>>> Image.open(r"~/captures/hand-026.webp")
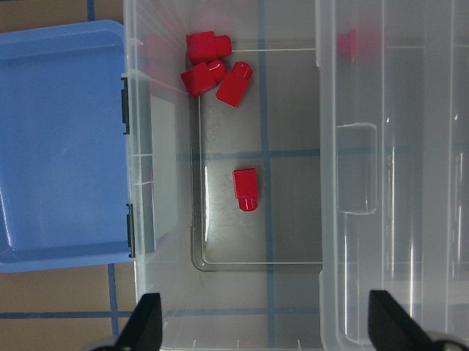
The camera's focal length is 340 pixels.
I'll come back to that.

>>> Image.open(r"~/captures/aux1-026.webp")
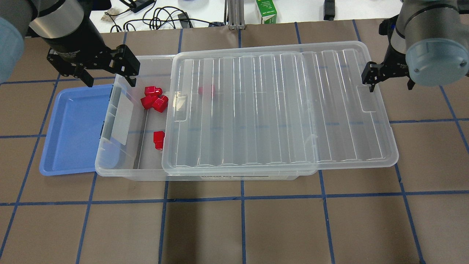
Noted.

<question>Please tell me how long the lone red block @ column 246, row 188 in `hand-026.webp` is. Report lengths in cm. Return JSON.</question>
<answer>{"value_cm": 5.8}</answer>
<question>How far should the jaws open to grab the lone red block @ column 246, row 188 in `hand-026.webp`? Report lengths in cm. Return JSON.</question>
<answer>{"value_cm": 3.1}</answer>
